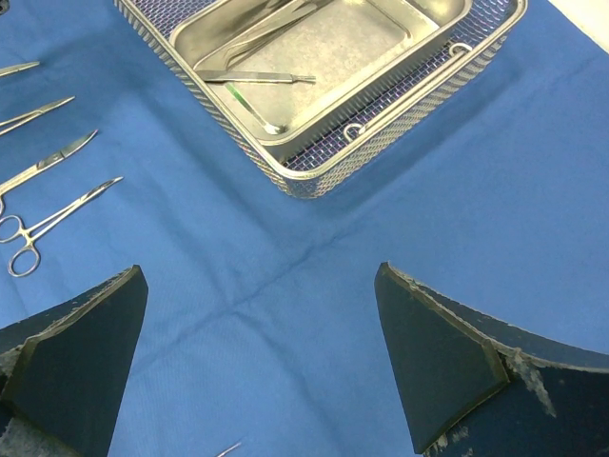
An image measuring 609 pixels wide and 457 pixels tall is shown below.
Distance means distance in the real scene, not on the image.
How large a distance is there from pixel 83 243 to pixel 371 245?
0.246m

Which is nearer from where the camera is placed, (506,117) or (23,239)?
(23,239)

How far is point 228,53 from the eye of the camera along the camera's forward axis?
0.398 m

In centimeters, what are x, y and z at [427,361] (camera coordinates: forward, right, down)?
(10.6, 3.1, 3.3)

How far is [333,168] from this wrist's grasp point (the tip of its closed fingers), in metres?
0.173

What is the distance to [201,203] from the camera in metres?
0.352

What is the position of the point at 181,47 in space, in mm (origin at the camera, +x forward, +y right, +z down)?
(366, -113, -166)

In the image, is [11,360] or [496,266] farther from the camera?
[496,266]

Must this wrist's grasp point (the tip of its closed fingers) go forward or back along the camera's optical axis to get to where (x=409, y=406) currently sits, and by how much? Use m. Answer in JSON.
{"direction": "back", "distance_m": 0.028}

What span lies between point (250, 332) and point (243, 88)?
227mm

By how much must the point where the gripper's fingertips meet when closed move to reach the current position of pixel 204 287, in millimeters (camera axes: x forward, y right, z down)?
(178, -65, 30)

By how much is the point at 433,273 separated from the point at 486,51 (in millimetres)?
184

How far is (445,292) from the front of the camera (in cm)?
32.9

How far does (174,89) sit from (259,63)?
0.087 m

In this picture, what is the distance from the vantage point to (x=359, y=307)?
324 millimetres

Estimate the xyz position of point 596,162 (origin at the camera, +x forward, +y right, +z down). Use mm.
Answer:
(369, 243, -56)

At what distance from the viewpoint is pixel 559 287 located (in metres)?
0.332

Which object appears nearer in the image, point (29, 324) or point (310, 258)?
point (29, 324)

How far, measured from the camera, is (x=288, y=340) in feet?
1.032

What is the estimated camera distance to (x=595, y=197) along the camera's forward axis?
358 millimetres

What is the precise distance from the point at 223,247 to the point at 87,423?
0.808 ft

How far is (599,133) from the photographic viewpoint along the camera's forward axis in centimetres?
37.8

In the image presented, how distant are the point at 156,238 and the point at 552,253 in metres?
0.320

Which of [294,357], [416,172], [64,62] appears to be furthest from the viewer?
[64,62]

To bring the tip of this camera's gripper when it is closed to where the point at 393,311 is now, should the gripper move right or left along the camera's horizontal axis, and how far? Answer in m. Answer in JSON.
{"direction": "right", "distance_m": 0.044}

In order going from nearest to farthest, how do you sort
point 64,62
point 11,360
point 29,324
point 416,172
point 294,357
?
point 11,360
point 29,324
point 294,357
point 416,172
point 64,62

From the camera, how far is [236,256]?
1.102 ft
